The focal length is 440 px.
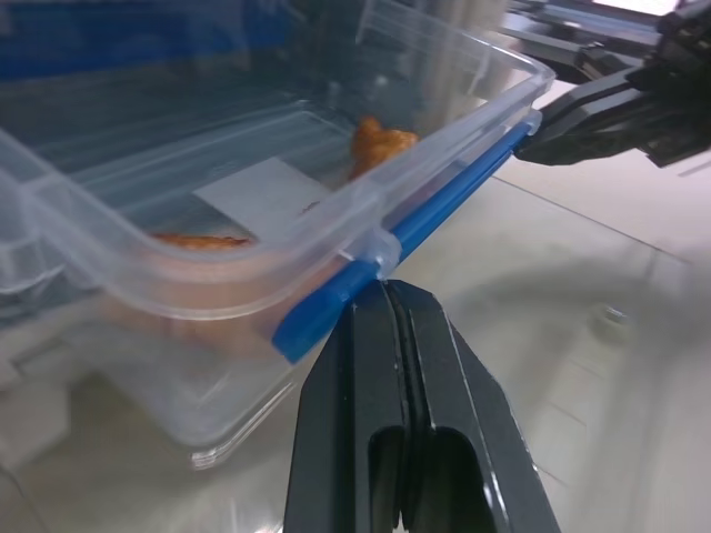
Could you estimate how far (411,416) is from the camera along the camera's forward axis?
60mm

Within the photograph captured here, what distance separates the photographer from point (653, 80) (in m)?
0.187

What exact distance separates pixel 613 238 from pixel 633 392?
0.441ft

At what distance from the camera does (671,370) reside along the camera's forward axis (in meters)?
0.208

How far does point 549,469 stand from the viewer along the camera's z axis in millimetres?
160

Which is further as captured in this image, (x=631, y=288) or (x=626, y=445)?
(x=631, y=288)

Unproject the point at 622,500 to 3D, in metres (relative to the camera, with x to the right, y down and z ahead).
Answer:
(0.095, 0.083, 0.154)

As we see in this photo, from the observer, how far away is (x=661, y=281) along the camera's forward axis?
10.40 inches

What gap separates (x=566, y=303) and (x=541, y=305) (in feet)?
0.052

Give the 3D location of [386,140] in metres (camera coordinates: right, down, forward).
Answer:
(0.015, -0.062, 0.213)

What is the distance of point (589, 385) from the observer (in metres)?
0.194

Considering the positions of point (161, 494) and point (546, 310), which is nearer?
point (161, 494)

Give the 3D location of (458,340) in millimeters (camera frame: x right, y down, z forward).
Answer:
(17, 12, 71)

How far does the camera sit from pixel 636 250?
28.7cm

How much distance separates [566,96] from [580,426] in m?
0.145

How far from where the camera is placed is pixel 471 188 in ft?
0.446

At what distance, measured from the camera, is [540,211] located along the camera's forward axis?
1.002 ft

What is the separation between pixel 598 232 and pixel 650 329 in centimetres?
8.8

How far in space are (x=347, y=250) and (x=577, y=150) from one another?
6.76 inches

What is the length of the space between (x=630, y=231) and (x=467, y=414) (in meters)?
0.307
